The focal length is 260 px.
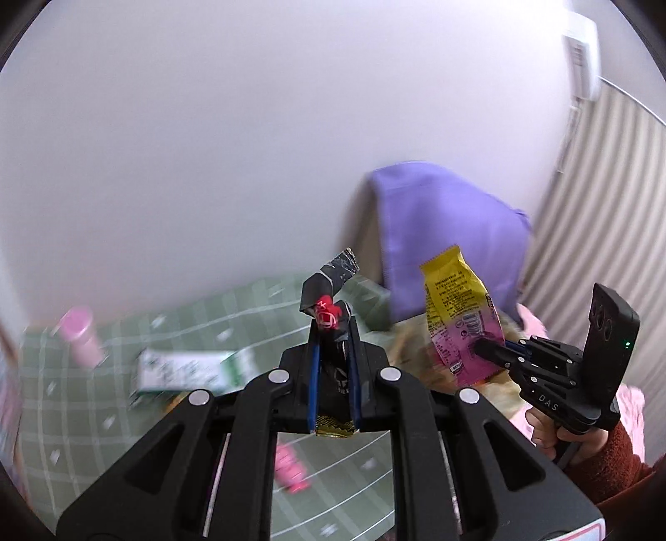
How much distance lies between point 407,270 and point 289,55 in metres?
0.390

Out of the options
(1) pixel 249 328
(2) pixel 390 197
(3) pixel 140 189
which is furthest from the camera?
(2) pixel 390 197

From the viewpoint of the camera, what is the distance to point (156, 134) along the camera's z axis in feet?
0.673

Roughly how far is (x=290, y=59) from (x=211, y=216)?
0.225 metres

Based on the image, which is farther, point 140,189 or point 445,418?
point 140,189

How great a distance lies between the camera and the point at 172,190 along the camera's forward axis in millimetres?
255

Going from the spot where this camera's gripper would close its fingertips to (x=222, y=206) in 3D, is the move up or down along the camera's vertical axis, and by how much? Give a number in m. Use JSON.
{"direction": "up", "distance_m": 0.114}

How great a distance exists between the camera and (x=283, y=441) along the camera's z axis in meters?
0.254

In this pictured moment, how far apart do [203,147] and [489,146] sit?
2.292ft

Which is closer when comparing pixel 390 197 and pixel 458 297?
pixel 458 297

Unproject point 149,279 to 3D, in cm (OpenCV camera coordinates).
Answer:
(-25.4, 1.8, 29.6)

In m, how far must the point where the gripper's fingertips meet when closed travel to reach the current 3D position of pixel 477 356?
0.169

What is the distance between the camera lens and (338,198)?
40.4 cm

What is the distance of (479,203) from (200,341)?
0.636 metres

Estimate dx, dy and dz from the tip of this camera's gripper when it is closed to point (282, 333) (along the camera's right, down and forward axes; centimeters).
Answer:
(-6.9, 6.2, 22.9)

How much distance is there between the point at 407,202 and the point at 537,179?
1.273 m

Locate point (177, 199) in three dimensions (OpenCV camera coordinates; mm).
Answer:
(-186, -82, 265)

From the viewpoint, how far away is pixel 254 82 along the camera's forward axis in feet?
0.756

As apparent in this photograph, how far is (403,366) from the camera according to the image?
13.73 inches

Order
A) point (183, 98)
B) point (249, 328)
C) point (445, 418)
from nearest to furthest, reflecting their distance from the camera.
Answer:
point (445, 418) → point (183, 98) → point (249, 328)

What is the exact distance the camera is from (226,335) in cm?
33.9

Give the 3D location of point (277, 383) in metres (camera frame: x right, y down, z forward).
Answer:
(-0.016, 0.036, 0.073)

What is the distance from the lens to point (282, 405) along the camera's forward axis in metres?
0.068

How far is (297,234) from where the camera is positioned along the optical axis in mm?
402

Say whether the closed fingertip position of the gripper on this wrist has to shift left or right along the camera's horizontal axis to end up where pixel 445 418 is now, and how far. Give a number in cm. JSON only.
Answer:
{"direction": "right", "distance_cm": 3.5}

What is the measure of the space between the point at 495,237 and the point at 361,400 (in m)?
0.651
